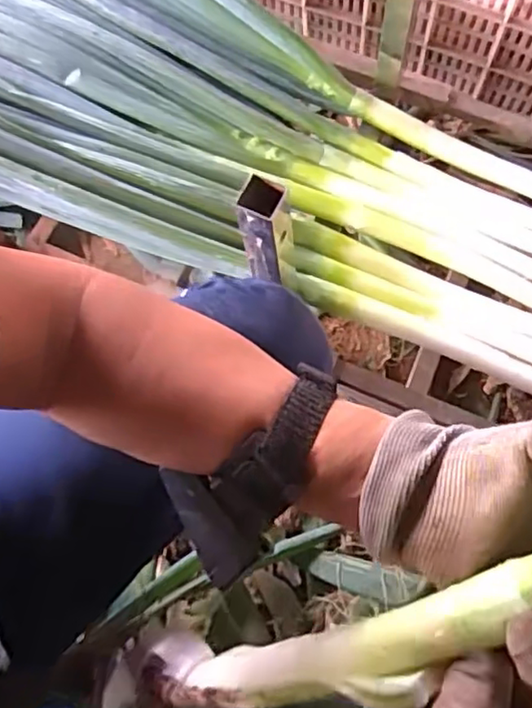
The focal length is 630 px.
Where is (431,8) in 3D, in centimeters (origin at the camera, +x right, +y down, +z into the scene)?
(19.4, -40.6, 67.4)

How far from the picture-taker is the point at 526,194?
60.5 centimetres

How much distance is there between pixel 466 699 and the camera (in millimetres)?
261

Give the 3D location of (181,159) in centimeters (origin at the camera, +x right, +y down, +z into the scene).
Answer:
(-7.6, -18.5, 57.6)

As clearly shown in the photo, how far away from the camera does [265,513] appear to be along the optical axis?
0.321m

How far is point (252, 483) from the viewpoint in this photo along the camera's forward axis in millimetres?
310

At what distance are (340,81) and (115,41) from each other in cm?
22.2

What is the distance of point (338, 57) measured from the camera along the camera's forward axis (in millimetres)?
648

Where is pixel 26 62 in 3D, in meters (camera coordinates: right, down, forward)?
(-0.232, -0.291, 0.613)

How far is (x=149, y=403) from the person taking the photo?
12.01 inches

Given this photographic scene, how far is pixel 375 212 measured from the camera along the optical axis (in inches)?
22.96

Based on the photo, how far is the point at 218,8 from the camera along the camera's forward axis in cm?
57.6

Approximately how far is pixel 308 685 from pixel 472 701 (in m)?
0.085

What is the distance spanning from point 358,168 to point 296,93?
0.362 feet

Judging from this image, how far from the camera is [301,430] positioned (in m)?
0.299
